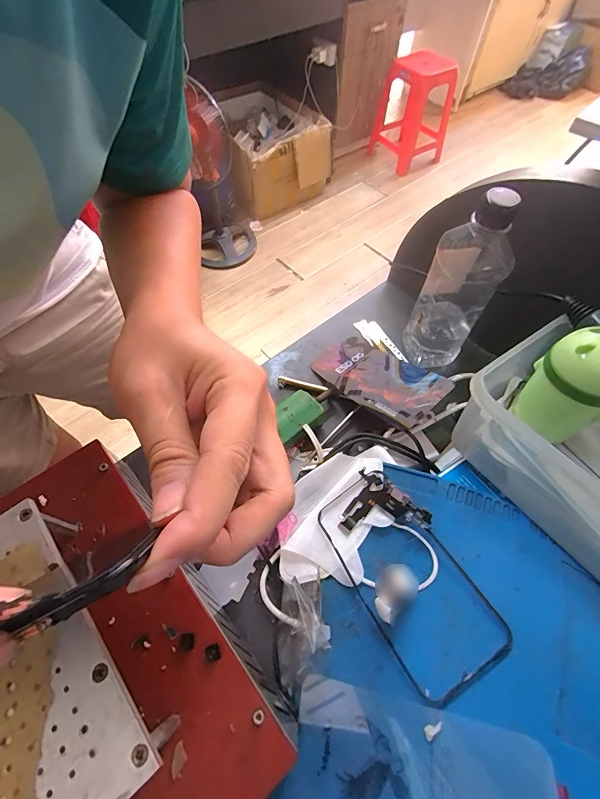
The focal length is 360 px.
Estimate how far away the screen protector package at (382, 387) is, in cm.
40.3
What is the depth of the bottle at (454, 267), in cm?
36.7
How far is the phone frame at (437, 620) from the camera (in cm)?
27.4
